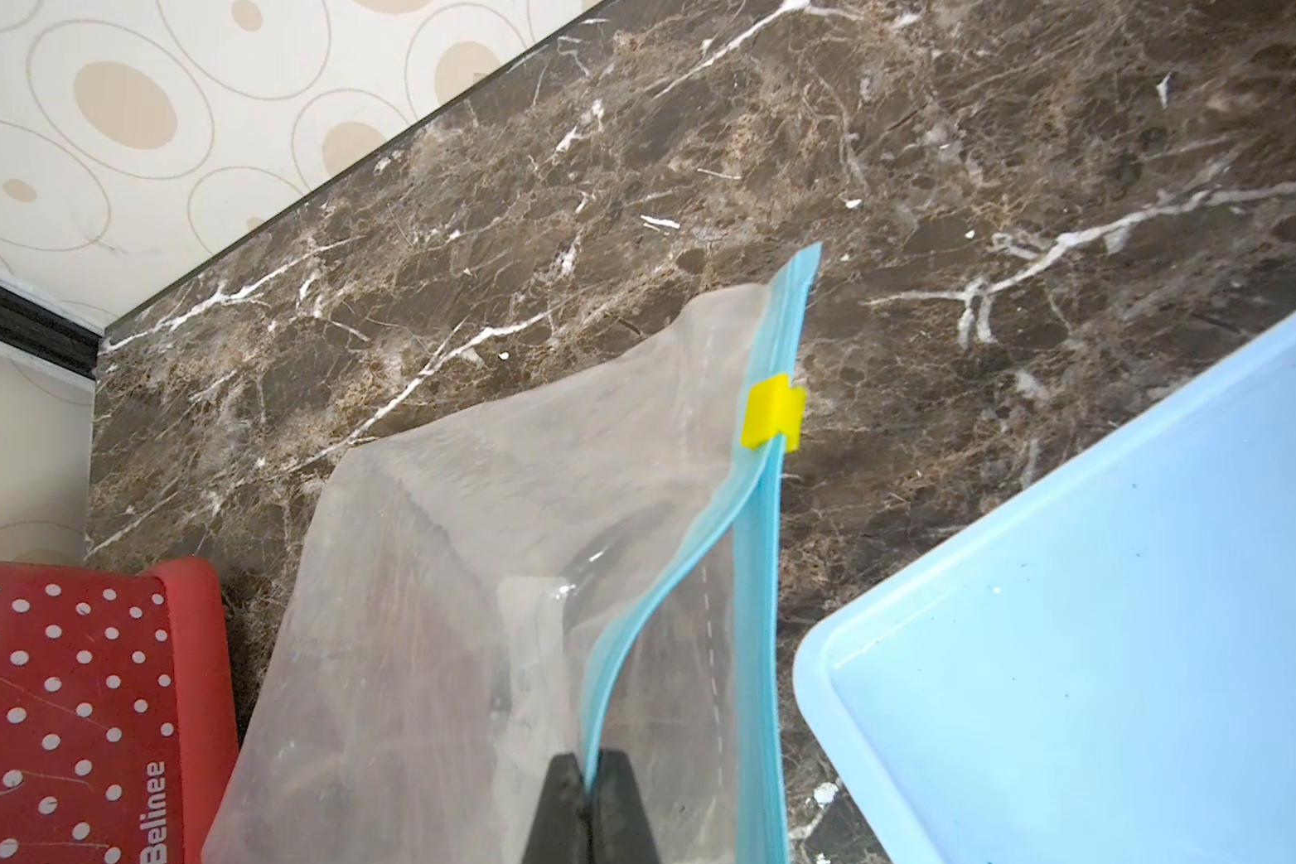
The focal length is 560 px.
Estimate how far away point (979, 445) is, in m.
0.24
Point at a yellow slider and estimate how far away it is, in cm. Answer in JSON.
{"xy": [772, 412], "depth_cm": 11.5}
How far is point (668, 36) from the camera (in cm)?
37.4
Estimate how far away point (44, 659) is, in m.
0.25
